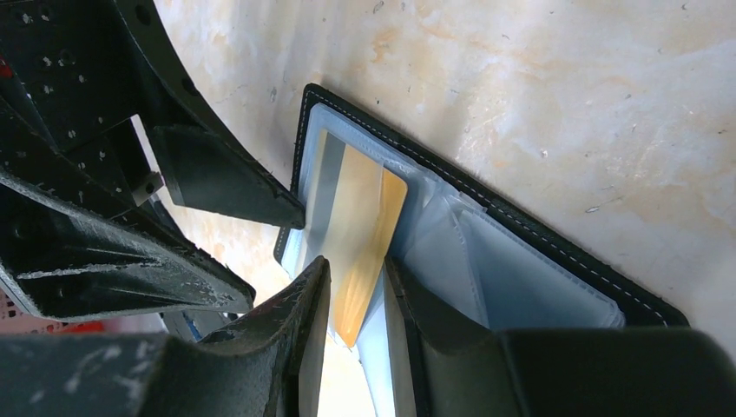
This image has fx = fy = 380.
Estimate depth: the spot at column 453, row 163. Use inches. Approx. 5.2 inches
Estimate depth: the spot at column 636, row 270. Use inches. Approx. 3.8 inches
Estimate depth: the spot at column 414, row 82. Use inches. Approx. 5.5 inches
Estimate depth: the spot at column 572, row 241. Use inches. Approx. 4.2 inches
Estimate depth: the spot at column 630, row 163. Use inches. Approx. 3.7 inches
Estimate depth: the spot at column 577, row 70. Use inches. Approx. 4.0 inches
